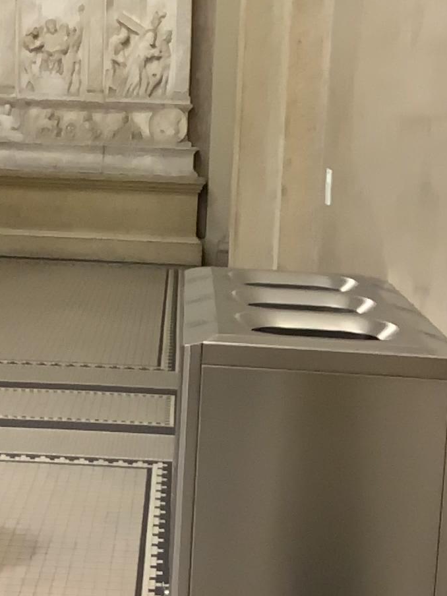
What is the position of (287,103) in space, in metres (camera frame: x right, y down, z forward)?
(0.27, -0.83, 4.48)

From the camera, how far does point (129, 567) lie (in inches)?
133

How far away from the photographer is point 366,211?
135 inches

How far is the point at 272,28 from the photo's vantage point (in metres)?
4.56

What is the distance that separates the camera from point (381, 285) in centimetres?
311

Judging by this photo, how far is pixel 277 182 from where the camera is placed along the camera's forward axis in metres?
4.53

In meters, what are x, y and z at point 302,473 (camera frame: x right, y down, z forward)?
(0.16, 0.35, 2.21)

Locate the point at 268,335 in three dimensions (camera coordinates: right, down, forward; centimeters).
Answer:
(9, 8, 231)

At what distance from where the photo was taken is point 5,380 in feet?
15.9

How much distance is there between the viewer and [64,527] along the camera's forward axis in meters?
3.66

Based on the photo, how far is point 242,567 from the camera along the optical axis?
2.24m

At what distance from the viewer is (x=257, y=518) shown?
87.4 inches
